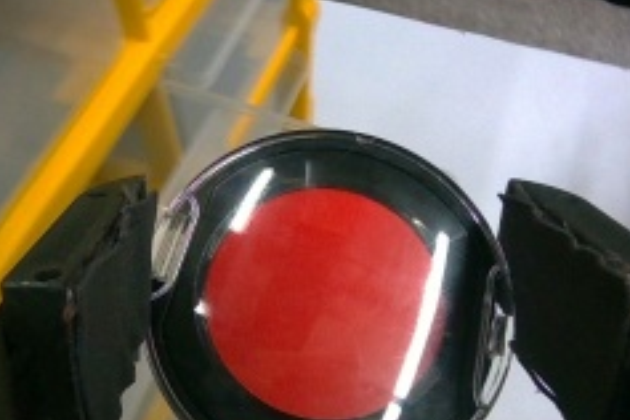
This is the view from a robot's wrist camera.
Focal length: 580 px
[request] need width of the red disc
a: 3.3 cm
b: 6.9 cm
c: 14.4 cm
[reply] a
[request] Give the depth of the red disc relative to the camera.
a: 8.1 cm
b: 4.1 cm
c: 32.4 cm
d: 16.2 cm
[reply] a
